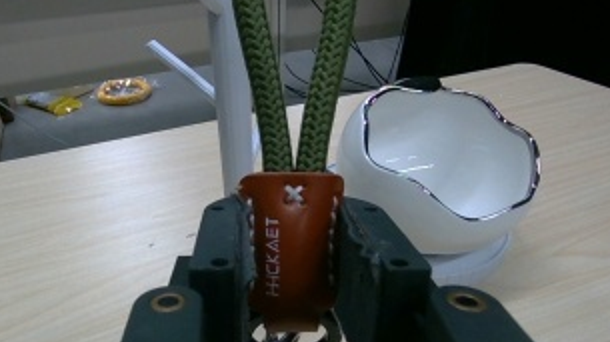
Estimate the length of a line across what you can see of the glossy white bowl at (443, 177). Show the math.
Real size ~ 12.6 cm
Edge pixels: (362, 103), (515, 223)
Size in the image = sqrt((515 - 362)**2 + (223 - 103)**2) = 194 px
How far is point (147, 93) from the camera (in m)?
2.083
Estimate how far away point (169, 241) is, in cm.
35.7
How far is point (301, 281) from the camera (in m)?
0.096
